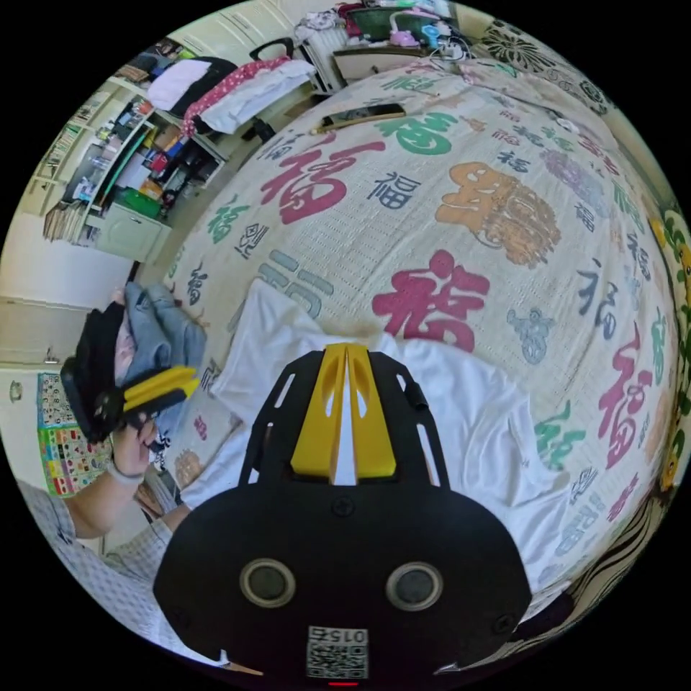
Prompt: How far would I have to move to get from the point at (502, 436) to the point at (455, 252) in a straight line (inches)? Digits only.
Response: 9.0

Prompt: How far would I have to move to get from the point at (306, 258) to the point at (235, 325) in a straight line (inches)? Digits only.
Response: 6.4

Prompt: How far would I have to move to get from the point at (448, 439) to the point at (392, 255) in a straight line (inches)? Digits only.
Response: 9.2

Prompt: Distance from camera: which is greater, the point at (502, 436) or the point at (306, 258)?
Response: point at (306, 258)

